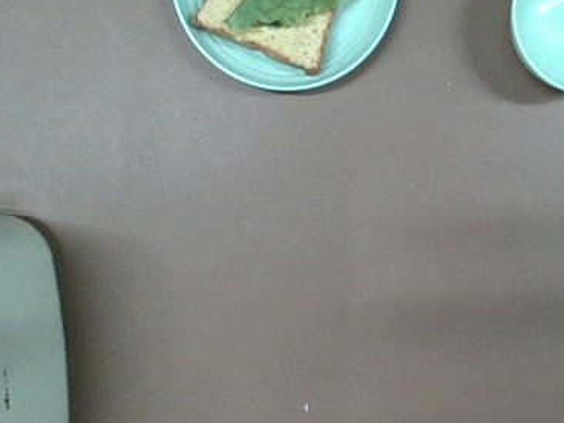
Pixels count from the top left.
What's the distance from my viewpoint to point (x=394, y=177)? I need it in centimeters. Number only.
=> 55.1
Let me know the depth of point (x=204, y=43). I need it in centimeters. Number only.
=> 54.3
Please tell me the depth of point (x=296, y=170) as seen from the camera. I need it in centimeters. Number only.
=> 55.8
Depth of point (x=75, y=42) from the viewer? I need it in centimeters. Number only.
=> 56.7
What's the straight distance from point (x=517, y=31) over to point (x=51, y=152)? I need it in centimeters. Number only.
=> 42.8
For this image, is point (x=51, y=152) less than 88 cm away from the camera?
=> yes
